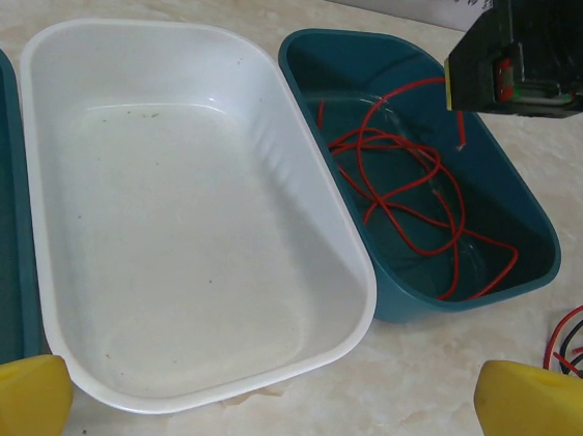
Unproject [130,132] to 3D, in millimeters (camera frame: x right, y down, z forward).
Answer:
(-120, -64, 298)

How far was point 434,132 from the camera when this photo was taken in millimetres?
380

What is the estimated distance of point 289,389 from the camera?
9.52 inches

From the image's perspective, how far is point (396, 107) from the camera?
407 mm

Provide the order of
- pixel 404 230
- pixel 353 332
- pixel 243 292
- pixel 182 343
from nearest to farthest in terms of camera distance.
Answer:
1. pixel 353 332
2. pixel 182 343
3. pixel 243 292
4. pixel 404 230

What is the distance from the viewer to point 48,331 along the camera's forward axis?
0.512 feet

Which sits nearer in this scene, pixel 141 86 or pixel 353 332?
pixel 353 332

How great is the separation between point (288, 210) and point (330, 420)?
13.9 cm

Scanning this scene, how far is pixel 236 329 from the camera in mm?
248

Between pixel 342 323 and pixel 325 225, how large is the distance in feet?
0.204

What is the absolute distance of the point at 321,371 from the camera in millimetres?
255

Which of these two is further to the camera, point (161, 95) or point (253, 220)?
point (161, 95)

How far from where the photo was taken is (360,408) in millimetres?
251

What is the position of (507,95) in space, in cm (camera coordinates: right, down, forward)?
(10.6, -6.0, 20.6)

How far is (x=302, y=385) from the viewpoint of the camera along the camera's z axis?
24.6 cm

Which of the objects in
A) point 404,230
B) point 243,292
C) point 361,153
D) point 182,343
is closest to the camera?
point 182,343

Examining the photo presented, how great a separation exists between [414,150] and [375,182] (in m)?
0.066

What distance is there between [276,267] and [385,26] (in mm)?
382

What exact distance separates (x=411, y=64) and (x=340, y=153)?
11.0 cm

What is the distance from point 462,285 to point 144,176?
25.5 cm

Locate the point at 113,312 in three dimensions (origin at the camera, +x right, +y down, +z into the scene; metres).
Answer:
(-0.102, 0.054, 0.228)

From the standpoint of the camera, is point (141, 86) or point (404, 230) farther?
point (404, 230)

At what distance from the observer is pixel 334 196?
0.247m
